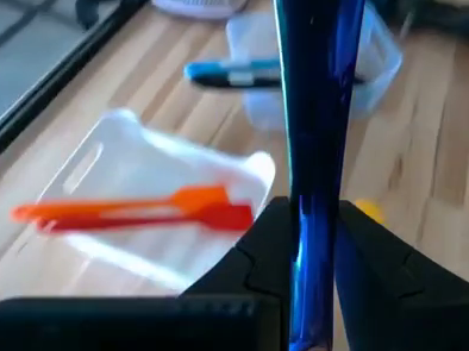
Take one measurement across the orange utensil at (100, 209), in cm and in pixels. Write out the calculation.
Actual size ≈ 19.4 cm
Endpoints: (16, 219), (227, 195)
Size in the image = √((227 − 16)² + (219 − 195)²) = 212 px
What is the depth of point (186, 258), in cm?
40.7
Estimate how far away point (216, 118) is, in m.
0.511
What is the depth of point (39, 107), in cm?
51.1
